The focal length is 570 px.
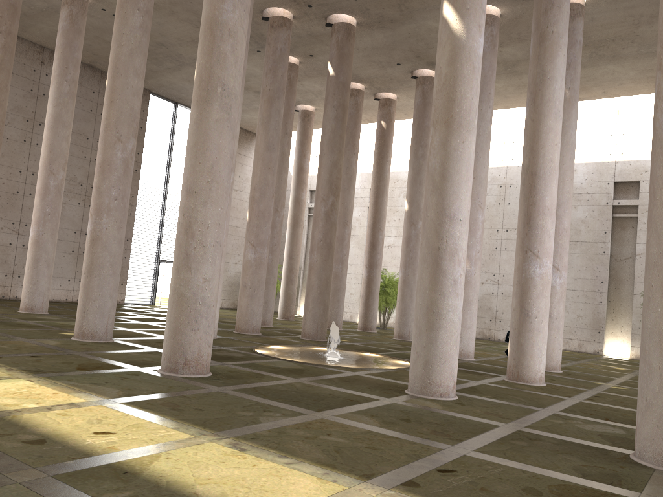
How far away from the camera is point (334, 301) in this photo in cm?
2390

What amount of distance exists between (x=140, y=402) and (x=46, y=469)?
262cm

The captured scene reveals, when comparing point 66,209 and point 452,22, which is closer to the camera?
point 452,22

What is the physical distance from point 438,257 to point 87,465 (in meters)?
6.39

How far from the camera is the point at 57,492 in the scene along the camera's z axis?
4005mm

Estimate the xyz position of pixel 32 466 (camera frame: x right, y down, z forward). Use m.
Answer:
(-2.33, 1.70, 4.46)

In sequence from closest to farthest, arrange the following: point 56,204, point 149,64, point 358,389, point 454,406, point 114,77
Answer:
point 454,406, point 358,389, point 114,77, point 56,204, point 149,64

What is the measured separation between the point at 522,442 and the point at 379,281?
1816cm

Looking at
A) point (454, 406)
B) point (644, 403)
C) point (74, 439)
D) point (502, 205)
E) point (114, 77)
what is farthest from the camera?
point (502, 205)

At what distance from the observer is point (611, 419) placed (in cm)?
908

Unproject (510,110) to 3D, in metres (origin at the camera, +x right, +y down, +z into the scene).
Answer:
(8.60, -6.64, 27.59)

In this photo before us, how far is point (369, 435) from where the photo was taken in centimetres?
651

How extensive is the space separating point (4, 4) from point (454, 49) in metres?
12.3

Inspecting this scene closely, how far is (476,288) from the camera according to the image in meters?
16.7

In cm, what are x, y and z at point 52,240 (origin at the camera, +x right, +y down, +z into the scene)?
(-886, -26, 1824)

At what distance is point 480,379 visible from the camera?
12355 mm

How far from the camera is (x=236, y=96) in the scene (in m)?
9.76

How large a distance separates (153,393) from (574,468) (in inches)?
204

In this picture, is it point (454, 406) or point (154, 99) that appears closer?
point (454, 406)

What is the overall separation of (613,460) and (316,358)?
7767 millimetres

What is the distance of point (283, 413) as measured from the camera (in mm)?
7211

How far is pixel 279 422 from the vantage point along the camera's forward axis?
6680 mm

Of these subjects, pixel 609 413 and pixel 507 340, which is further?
pixel 507 340
